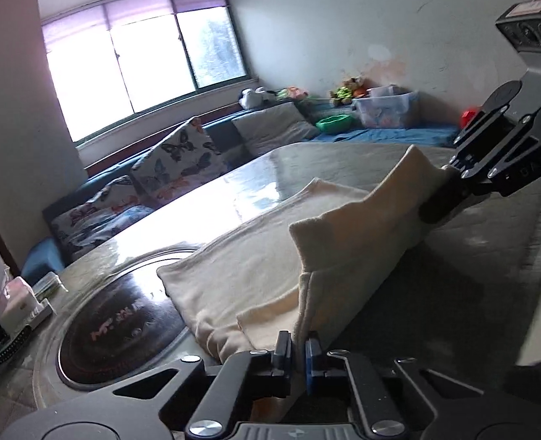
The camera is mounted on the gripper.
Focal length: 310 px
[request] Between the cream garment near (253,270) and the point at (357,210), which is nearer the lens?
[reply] point at (357,210)
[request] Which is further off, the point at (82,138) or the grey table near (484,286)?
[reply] point at (82,138)
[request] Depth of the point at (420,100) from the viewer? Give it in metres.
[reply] 2.038
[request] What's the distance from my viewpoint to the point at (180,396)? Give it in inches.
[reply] 2.7
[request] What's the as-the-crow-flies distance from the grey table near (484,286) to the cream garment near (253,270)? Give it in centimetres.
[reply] 22.8
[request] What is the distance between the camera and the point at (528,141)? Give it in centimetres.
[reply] 15.9
